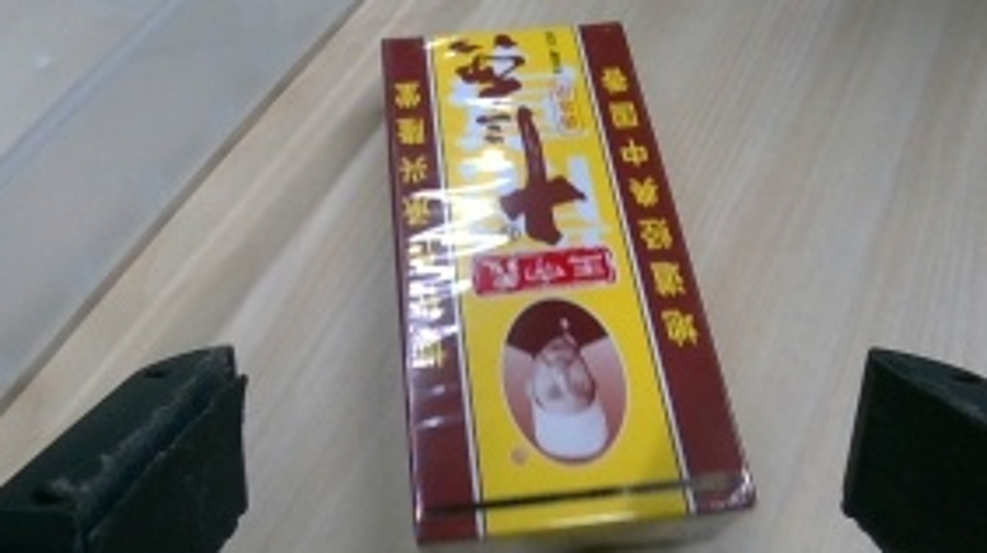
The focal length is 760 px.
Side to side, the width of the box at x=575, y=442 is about 57 mm.
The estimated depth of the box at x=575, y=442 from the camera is 134 mm.
